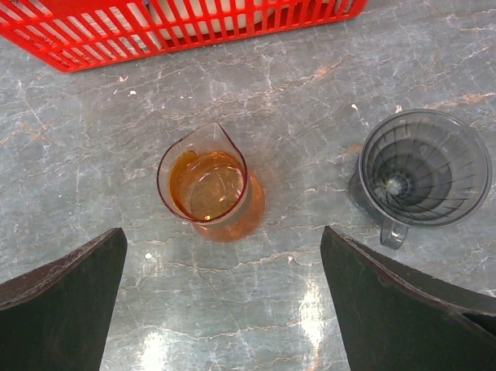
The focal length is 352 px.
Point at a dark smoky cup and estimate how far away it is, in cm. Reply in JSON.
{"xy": [424, 168], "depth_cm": 34.3}
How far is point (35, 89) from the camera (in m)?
0.46
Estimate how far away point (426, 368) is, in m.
0.07
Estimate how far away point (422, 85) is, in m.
0.39
